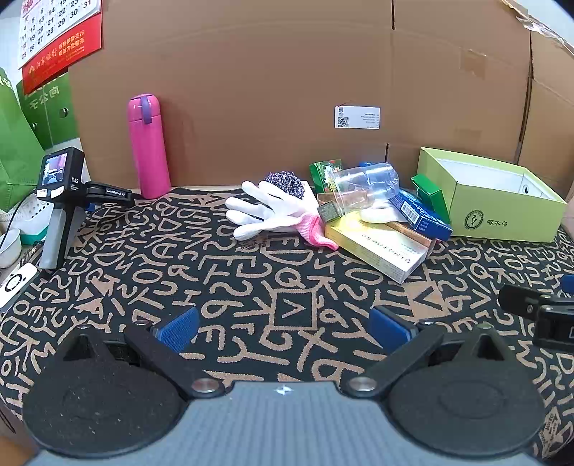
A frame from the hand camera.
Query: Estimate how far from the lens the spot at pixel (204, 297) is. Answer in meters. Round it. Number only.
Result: 0.26
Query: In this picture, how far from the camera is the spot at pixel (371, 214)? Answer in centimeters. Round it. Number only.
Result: 33
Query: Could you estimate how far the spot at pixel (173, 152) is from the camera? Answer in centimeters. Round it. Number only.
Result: 47
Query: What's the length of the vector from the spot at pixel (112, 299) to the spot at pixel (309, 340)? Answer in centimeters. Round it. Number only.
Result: 22
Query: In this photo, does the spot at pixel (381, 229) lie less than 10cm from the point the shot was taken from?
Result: no
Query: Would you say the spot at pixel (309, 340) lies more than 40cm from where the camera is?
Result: no
